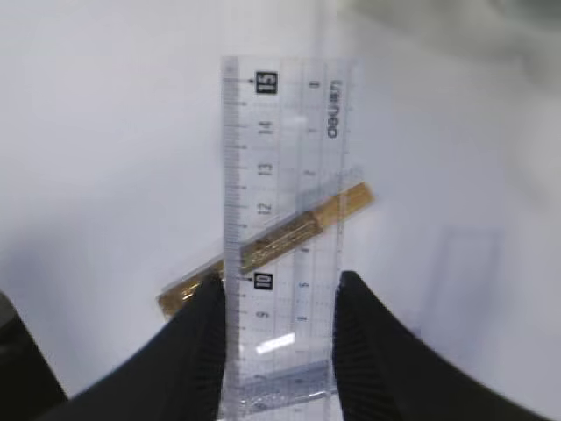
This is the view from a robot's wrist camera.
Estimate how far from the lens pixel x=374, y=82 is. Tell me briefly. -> Roughly 23.0 cm from the viewpoint.
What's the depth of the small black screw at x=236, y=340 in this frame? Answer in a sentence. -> I can't find the small black screw in this picture.
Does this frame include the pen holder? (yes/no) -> no
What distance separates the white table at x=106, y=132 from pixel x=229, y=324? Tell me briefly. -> Close to 16.6 cm.
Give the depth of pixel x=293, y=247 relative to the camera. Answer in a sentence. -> Pixel x=293, y=247 sits about 10.6 cm away.
